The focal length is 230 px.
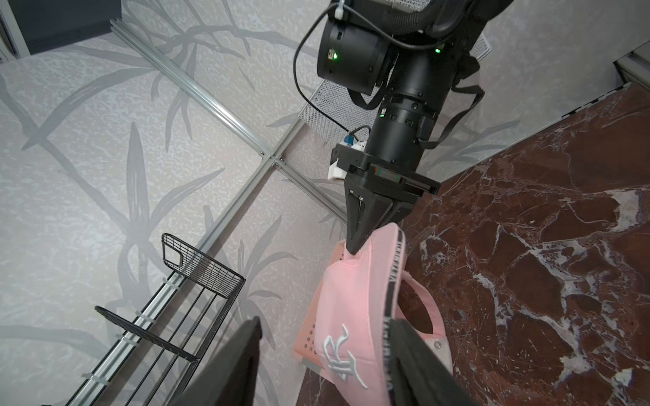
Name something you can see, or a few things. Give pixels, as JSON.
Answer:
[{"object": "cap", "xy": [351, 299]}]

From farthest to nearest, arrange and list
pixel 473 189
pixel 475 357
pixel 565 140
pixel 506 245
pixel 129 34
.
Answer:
pixel 129 34 > pixel 473 189 > pixel 565 140 > pixel 506 245 > pixel 475 357

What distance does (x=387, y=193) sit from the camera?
0.21 meters

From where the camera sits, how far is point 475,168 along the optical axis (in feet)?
1.75

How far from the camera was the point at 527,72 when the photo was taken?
0.46 m

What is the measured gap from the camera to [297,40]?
1.842ft

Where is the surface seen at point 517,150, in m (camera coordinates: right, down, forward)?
(0.398, -0.100, 0.467)

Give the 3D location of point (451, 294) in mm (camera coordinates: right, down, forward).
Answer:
(224, 153, 399)

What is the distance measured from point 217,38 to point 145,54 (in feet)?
0.88

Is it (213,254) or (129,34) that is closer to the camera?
(213,254)

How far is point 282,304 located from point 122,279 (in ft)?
1.23

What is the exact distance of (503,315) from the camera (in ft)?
1.05

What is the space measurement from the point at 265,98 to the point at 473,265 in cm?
66.7

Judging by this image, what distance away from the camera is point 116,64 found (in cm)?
65.3

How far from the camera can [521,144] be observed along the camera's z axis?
1.533ft

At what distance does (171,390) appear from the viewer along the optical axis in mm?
460

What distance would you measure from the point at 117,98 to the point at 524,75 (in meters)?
0.98

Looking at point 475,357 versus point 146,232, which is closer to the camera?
point 475,357
